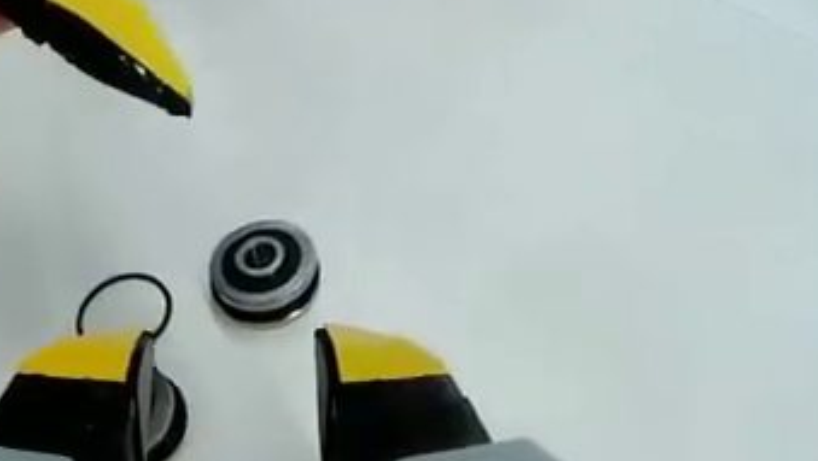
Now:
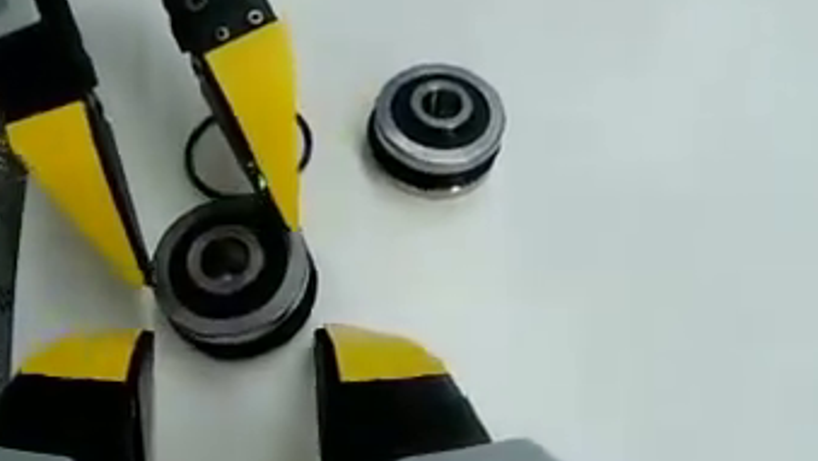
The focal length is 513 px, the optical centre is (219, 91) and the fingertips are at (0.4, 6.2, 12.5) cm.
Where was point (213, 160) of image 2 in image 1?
[100, 325]
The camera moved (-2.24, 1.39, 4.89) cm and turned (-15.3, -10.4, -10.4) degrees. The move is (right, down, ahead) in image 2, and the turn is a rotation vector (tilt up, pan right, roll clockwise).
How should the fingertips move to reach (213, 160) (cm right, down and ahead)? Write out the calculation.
Match in image 1: (100, 325)
Lens distortion: too large to triangulate
Estimated depth ≈ 17.5 cm
Right of the camera = (x − centre x) × depth ÷ focal length = (213 − 219) × 17.5 ÷ 513 = -0.2 cm
Down from the camera = (y − centre y) × depth ÷ focal length = (160 − 91) × 17.5 ÷ 513 = 2.4 cm
From the fingertips = (right, down, depth) − fingertips = (-0.2, 2.4, 17.5) − (0.4, 6.2, 12.5) = (-0.6, -3.8, 5.0) cm
Is that point where the fingertips would close? no
